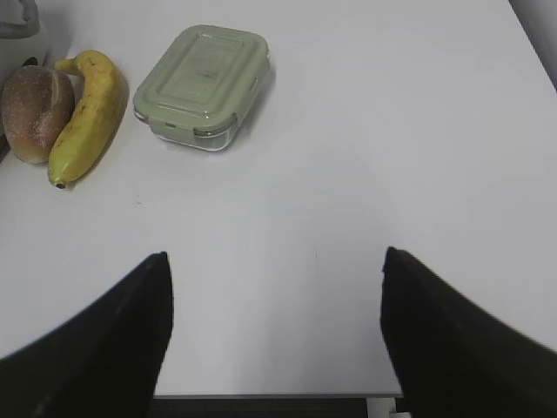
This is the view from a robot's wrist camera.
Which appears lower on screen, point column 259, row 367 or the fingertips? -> point column 259, row 367
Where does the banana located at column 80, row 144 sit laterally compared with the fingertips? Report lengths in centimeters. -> 17.9 centimeters to the left
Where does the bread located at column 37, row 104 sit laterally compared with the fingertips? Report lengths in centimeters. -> 22.0 centimeters to the left
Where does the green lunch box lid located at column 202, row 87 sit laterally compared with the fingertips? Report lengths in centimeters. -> 6.3 centimeters to the left
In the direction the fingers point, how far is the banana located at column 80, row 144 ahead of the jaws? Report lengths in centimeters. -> about 29.3 centimeters
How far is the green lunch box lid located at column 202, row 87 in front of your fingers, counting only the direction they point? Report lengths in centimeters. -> about 30.8 centimeters
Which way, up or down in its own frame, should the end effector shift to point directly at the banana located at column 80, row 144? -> down
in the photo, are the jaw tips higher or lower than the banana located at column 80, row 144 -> lower
